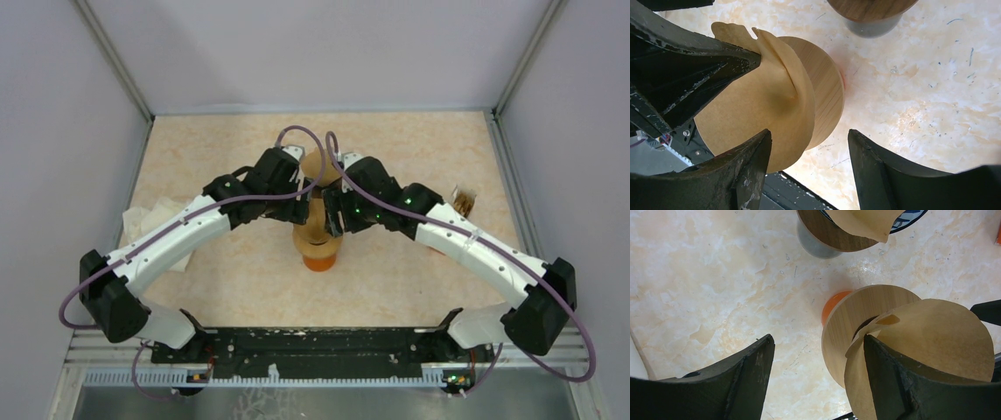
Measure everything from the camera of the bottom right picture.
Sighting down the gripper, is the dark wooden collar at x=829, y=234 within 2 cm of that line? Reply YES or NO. NO
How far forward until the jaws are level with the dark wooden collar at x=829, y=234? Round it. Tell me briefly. Roughly 8 cm ahead of the tips.
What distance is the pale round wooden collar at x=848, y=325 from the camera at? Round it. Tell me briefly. About 18 cm.
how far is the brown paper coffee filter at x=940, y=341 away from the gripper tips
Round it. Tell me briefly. Around 9 cm, I'd say.
